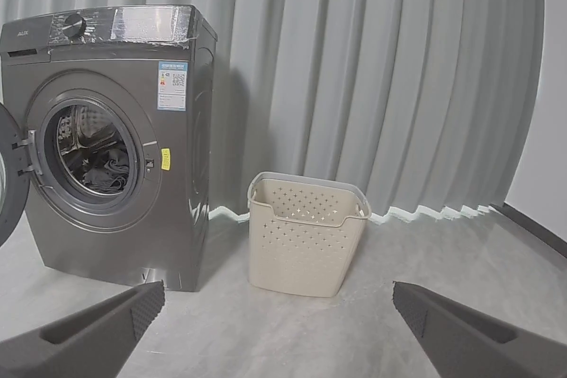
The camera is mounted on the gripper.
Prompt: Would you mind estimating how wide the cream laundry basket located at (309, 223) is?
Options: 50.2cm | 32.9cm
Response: 32.9cm

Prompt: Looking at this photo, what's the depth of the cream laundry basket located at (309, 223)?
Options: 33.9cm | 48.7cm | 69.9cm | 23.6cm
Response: 69.9cm

